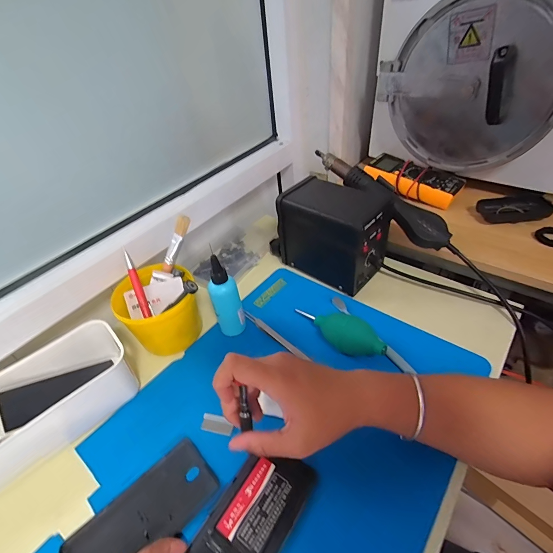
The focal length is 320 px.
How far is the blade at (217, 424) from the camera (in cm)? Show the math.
Edges: (202, 421), (233, 428)
Real size ~ 3.8 cm
Apparent size = sqrt((233 - 202)**2 + (428 - 421)**2) = 32 px
Depth = focal length * real size / apparent size = 320 * 3.8 / 32 = 38.0 cm
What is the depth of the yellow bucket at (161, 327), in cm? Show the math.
Edges: (125, 276), (193, 343)
Real size ~ 13.7 cm
Apparent size = sqrt((193 - 125)**2 + (343 - 276)**2) = 95 px
Depth = focal length * real size / apparent size = 320 * 13.7 / 95 = 46.1 cm
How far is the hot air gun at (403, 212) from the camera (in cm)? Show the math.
Edges: (315, 154), (451, 237)
Real size ~ 25.5 cm
Apparent size = sqrt((451 - 315)**2 + (237 - 154)**2) = 159 px
Depth = focal length * real size / apparent size = 320 * 25.5 / 159 = 51.3 cm
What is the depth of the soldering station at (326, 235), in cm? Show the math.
Edges: (342, 185), (342, 292)
Real size ~ 18.1 cm
Apparent size = 292 - 185 = 107 px
Depth = focal length * real size / apparent size = 320 * 18.1 / 107 = 54.1 cm
